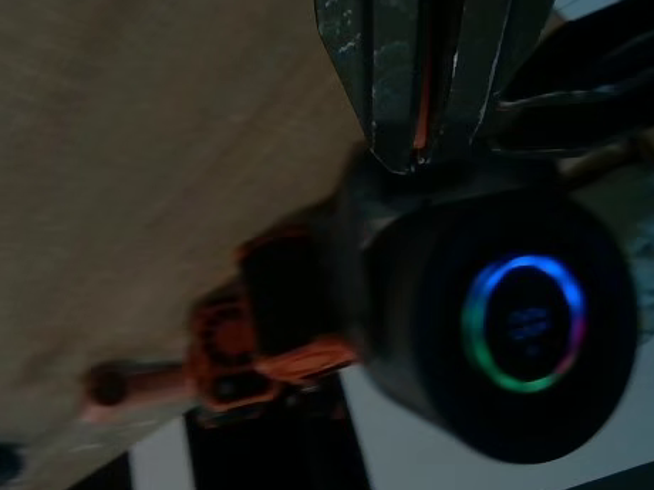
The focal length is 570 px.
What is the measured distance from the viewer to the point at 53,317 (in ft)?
1.442

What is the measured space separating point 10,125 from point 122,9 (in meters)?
0.083

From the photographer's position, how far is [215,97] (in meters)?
0.269

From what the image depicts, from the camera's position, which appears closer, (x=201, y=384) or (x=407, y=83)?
(x=407, y=83)

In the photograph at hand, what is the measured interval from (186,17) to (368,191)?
0.559ft

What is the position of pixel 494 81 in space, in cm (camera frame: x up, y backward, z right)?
(2.3, -7.6, 2.3)

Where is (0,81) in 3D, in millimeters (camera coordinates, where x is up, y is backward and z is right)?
(65, -230, -128)

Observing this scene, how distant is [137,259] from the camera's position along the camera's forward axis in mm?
401

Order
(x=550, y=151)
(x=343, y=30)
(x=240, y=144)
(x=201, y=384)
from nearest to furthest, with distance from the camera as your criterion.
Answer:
(x=343, y=30) → (x=550, y=151) → (x=240, y=144) → (x=201, y=384)

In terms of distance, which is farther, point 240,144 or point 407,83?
point 240,144

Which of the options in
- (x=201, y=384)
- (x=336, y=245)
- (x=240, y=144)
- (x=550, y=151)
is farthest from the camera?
(x=201, y=384)

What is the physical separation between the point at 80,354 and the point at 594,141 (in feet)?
1.510

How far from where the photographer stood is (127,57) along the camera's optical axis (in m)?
0.234

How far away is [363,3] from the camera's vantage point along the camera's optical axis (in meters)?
0.066

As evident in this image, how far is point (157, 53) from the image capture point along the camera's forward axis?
0.772 ft

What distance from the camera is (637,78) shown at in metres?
0.171

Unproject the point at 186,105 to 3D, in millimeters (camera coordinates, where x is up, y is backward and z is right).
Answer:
(66, -270, -65)

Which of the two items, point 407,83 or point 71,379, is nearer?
point 407,83

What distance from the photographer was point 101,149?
0.283 m

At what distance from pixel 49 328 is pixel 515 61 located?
1.500 feet

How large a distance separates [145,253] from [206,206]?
0.219 feet

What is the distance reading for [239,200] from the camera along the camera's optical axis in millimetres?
363

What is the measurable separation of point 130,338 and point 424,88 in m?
0.484
